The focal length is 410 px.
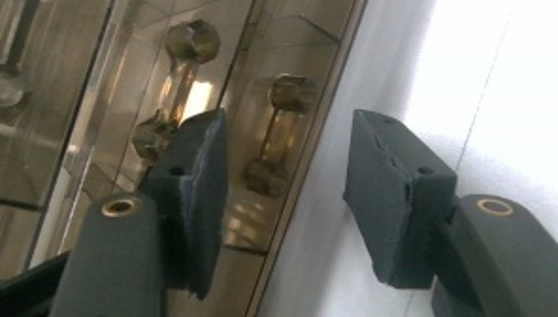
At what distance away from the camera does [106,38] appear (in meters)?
0.090

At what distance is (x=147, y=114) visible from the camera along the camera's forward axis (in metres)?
0.099

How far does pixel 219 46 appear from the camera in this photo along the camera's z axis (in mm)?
106

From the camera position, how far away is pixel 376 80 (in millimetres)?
119

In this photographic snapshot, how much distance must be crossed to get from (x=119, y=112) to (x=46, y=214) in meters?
0.029

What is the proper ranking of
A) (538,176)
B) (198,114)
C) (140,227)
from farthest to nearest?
(198,114), (538,176), (140,227)

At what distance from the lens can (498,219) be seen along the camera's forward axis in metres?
0.061

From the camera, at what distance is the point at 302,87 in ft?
0.375

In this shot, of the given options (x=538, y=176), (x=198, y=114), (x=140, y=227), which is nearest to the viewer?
(x=140, y=227)

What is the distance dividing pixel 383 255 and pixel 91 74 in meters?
0.072

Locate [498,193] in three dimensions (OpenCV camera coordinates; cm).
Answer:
(4.5, 0.7, 8.6)

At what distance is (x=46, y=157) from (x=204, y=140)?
3.6 cm

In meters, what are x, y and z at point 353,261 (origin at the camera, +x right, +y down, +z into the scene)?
(0.020, 0.027, 0.108)

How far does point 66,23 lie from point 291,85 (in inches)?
2.26

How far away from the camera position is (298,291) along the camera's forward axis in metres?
0.120

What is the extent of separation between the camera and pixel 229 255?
0.121m

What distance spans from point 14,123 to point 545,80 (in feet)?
0.356

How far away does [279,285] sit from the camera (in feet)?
0.413

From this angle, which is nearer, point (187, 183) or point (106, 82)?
point (187, 183)

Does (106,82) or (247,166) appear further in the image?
(247,166)

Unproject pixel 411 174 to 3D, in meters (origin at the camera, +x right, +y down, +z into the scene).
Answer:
(0.021, 0.003, 0.066)

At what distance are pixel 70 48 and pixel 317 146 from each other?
0.244 feet

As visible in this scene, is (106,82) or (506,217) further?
(106,82)
